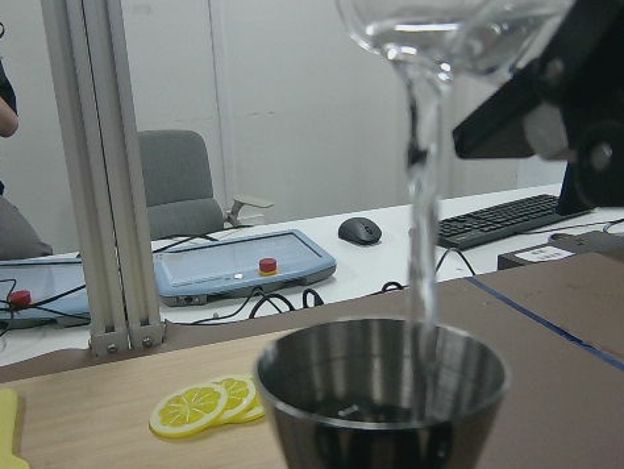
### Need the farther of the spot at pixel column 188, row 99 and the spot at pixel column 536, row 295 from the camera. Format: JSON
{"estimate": "spot at pixel column 188, row 99"}

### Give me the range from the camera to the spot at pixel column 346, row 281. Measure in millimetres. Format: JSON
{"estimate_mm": 1037}

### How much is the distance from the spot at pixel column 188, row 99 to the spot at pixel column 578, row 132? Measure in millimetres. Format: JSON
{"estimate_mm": 2464}

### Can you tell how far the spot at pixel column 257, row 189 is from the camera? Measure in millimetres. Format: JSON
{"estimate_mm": 2678}

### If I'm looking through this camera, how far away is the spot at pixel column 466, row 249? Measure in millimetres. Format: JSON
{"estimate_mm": 1170}

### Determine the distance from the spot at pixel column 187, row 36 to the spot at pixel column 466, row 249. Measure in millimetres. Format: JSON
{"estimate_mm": 1654}

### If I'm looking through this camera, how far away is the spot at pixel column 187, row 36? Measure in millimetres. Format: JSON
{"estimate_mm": 2395}

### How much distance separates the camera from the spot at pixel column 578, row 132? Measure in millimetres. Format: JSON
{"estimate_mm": 116}

